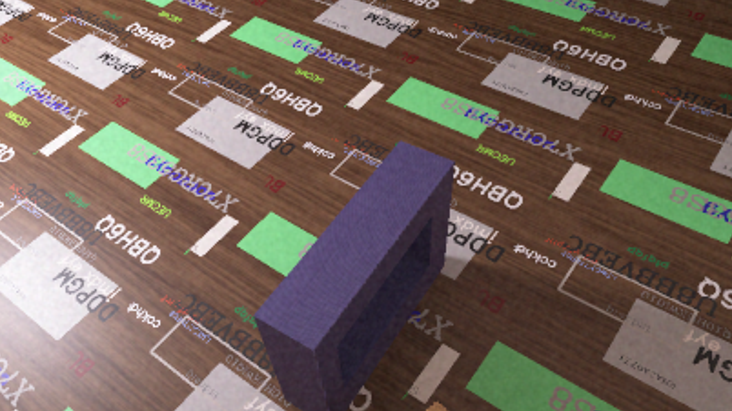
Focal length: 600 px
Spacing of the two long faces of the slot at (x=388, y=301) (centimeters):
4.6
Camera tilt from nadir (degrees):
41
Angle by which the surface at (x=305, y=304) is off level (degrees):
0
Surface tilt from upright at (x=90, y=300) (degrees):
90
